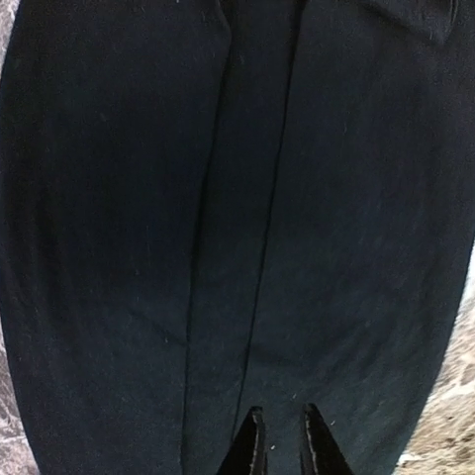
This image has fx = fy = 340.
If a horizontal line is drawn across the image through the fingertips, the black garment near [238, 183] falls above it.
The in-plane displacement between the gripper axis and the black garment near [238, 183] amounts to 2.0 centimeters left and 4.6 centimeters up.
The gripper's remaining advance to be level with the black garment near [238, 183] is 9.3 centimeters.
